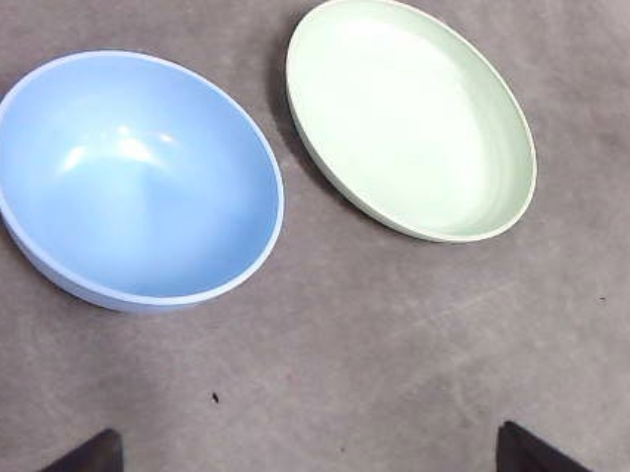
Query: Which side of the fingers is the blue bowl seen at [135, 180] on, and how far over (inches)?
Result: Left by 3.8 in
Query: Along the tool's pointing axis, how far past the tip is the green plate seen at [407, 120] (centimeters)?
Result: About 39.5 cm
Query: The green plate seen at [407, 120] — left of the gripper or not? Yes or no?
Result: No
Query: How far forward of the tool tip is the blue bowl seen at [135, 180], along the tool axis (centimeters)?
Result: About 25.2 cm
